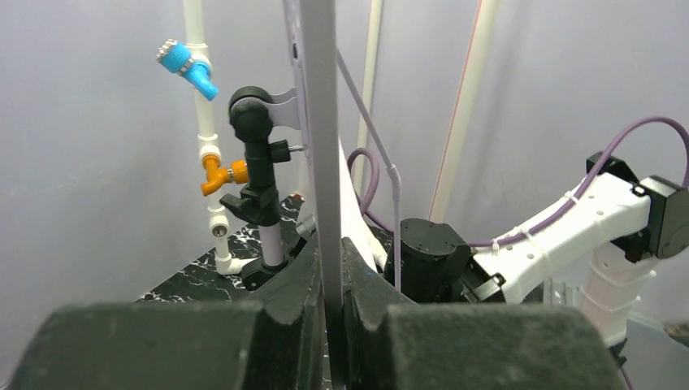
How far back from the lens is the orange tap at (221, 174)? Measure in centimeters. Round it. 55 cm.
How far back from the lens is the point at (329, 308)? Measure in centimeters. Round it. 9 cm.
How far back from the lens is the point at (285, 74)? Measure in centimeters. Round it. 90 cm.
